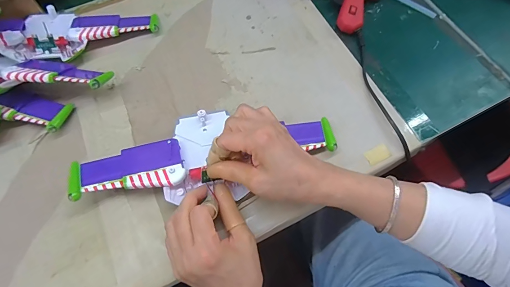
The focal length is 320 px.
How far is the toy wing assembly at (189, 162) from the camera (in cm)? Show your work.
Edges: (73, 201), (299, 123)
Real size ~ 27.8 cm
Size in pixels = sqrt((299 - 73)**2 + (201 - 123)**2) = 239 px
Distance = focal length * real size / size in pixels = 320 * 27.8 / 239 = 37.2 cm
